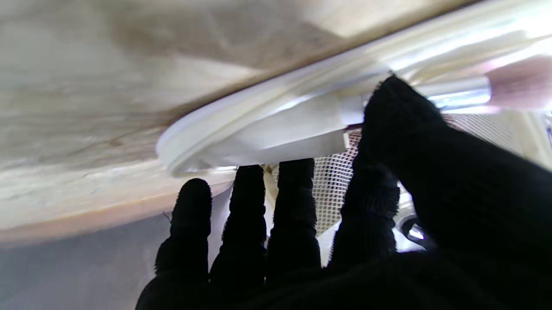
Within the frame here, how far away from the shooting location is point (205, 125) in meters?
0.094

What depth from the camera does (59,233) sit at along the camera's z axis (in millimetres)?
339

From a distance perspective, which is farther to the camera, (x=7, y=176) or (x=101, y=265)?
(x=101, y=265)

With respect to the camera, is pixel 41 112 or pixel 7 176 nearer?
pixel 41 112

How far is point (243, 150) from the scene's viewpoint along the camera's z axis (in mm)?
108

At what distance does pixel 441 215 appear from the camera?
0.185ft

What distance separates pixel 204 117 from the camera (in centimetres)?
9.3

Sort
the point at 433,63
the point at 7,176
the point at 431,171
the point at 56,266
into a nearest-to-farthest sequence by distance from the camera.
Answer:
the point at 431,171, the point at 433,63, the point at 7,176, the point at 56,266

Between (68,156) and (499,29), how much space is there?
182 mm

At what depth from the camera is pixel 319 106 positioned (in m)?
0.098

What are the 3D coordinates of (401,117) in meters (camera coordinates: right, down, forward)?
(0.038, -0.011, 0.071)

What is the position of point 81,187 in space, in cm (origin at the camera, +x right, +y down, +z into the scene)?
(-15.6, 2.6, 18.7)

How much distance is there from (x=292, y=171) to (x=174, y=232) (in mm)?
68

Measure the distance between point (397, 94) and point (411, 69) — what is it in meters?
0.021

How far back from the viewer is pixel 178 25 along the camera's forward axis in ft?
0.168

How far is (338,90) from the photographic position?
9.2cm

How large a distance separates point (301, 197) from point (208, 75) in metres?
0.080

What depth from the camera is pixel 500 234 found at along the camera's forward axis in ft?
0.154

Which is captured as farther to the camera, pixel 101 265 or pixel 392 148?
pixel 101 265

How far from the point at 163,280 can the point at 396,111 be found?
0.108 metres

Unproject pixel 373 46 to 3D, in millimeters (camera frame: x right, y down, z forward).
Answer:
(32, -36, 78)

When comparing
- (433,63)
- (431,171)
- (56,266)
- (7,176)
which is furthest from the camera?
(56,266)

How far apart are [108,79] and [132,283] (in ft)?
1.384
